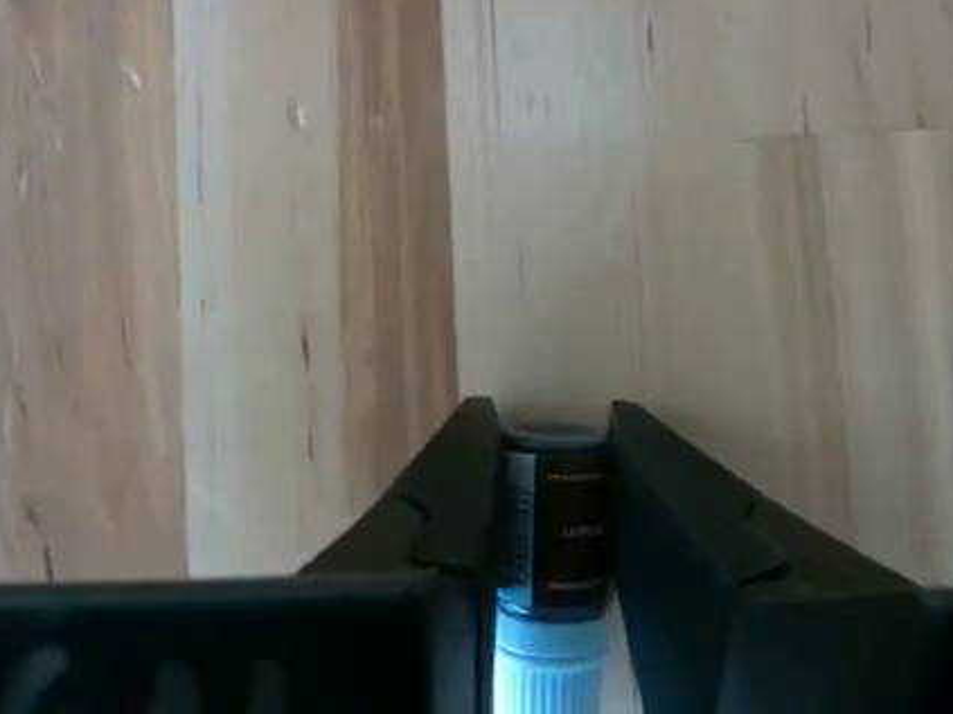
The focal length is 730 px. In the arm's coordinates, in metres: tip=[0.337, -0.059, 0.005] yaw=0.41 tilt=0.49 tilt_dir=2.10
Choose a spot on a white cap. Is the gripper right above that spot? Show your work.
White cap: pixel (546, 649)
Going straight down, the gripper lands at: (569, 442)
Offset right in the image ≈ -0.003 m
Offset up in the image ≈ -0.025 m
Image right, in the arm's axes = (cos(yaw), sin(yaw)) = (cos(0.41), sin(0.41)) = (0.917, 0.399)
Image up, in the arm's axes = (-sin(yaw), cos(yaw)) = (-0.399, 0.917)
Move = offset right · image right + offset up · image up = -0.003 · (0.917, 0.399) + (-0.025) · (-0.399, 0.917) = (0.007, -0.024) m
Target = tip + move = (0.337, -0.059) + (0.007, -0.024) = (0.344, -0.083) m
Distance to move = √(0.007² + (-0.024)²) = 0.025 m
Lined up (within 0.02 m)? 0.025 ≥ 0.02, so no
